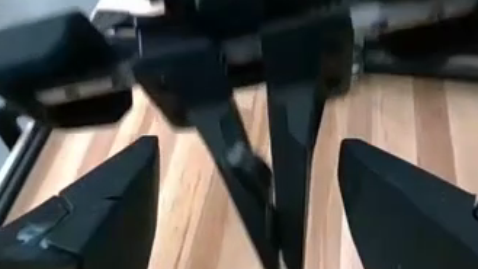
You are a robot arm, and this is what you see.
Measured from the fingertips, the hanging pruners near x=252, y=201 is 4.0 centimetres away.
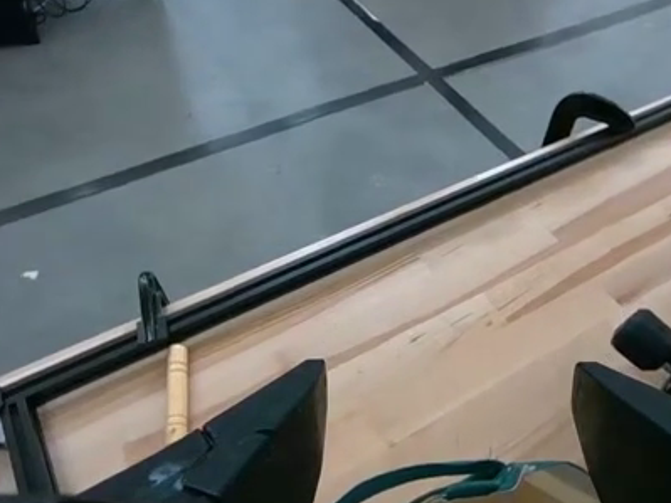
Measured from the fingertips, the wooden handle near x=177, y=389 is 40.4 centimetres away.
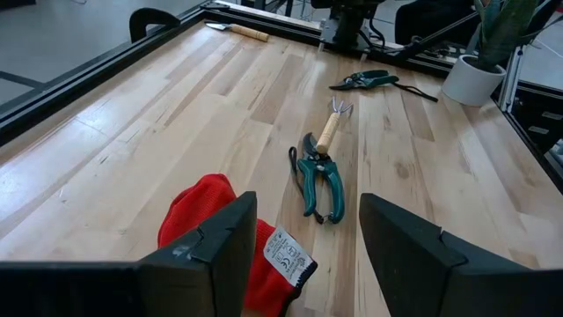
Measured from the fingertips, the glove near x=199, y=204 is 15.5 centimetres away.
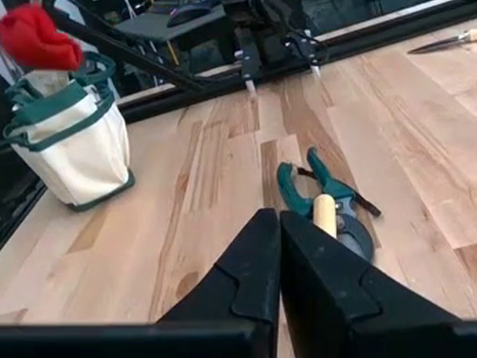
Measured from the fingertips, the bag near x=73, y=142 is 43.5 centimetres away.
